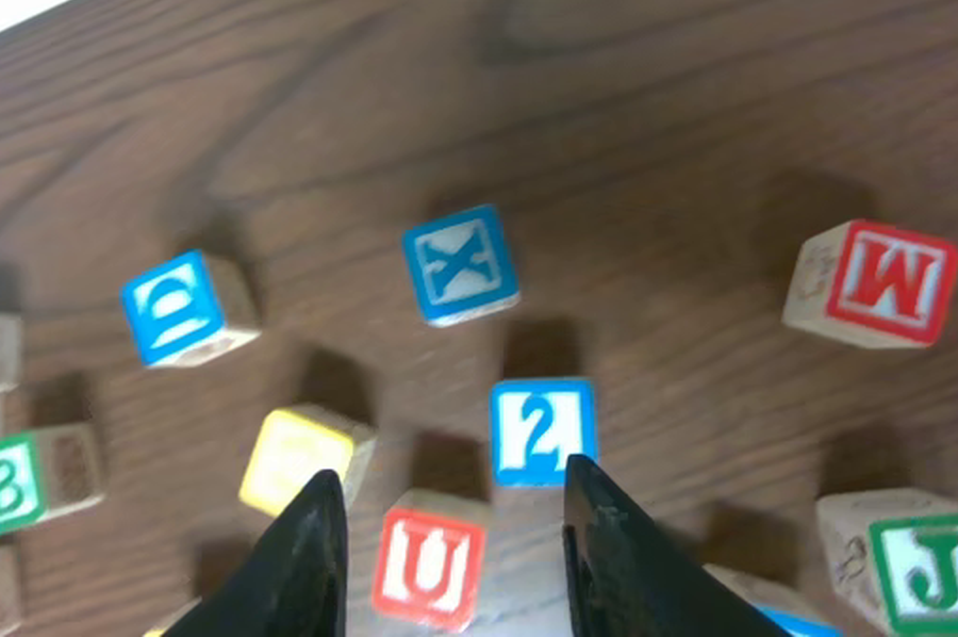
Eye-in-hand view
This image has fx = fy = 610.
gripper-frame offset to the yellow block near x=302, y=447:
Left: 43 mm, down: 52 mm and forward: 83 mm.
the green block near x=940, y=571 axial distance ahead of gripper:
46 mm.
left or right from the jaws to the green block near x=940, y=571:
Right.
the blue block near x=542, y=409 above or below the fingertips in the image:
Above.
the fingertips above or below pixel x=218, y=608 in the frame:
Above.
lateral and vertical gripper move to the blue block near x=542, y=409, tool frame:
Right: 31 mm and down: 35 mm.
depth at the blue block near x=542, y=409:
181 mm.
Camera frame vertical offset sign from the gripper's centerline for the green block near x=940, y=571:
Down.
